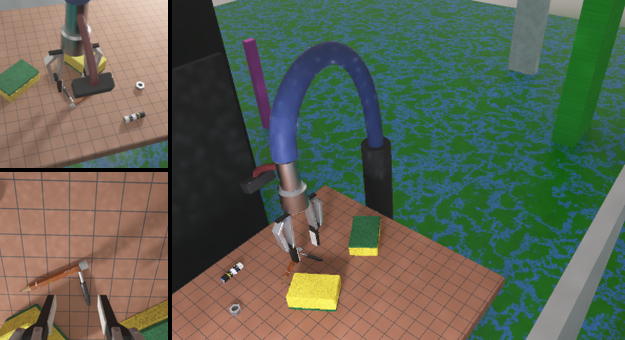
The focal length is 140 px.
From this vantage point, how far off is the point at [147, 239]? 16.7 cm
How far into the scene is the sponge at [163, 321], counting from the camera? 17.8 cm
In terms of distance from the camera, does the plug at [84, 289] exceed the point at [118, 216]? yes
